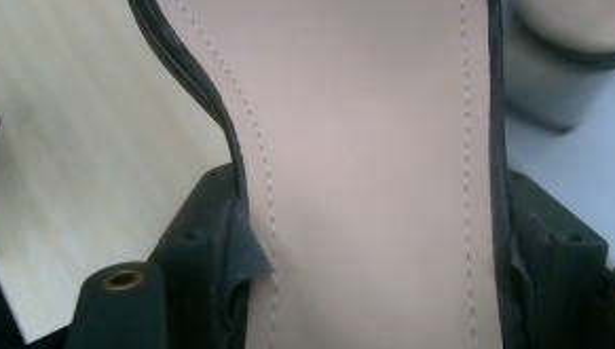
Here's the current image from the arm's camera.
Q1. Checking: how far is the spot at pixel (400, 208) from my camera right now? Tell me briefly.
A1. Estimated at 3 inches.

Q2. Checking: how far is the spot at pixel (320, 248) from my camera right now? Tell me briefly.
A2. Estimated at 3 inches.

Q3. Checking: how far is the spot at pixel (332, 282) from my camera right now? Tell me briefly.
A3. Estimated at 3 inches.

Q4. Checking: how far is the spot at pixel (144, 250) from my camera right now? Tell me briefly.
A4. Estimated at 15 inches.

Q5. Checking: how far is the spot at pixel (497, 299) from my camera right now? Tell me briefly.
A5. Estimated at 3 inches.

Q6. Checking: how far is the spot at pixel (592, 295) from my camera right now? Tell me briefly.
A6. Estimated at 3 inches.

